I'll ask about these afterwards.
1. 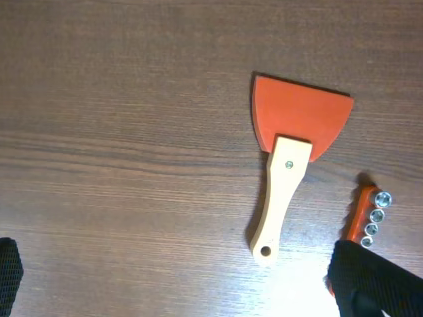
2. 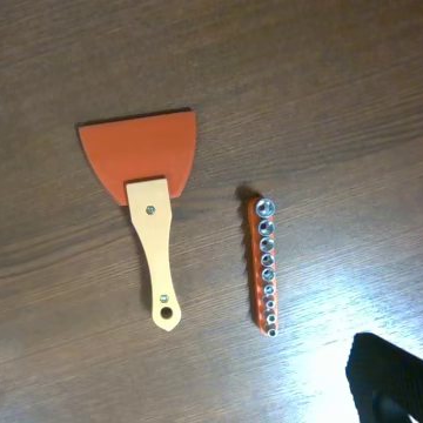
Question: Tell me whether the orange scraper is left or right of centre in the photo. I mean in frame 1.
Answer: right

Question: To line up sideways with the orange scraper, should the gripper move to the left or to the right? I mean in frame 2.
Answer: left

